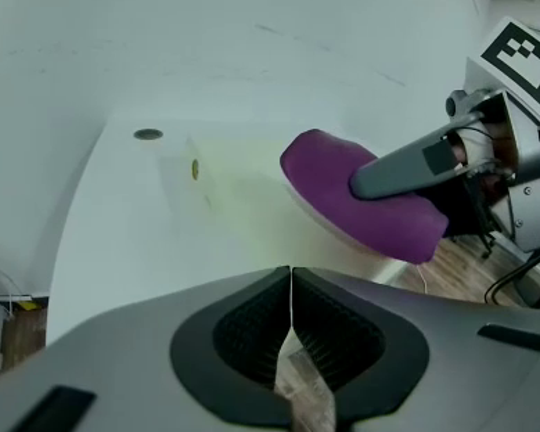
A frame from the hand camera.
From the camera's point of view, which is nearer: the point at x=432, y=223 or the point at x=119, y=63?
The point at x=432, y=223

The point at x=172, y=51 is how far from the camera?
About 41.7 cm

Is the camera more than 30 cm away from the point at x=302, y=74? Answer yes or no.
Yes

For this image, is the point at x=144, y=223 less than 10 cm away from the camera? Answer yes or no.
No

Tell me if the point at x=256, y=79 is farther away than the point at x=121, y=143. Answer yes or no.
Yes

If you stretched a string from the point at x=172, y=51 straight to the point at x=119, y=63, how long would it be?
About 13.9 cm

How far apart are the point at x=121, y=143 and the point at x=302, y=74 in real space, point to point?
About 61.3 cm

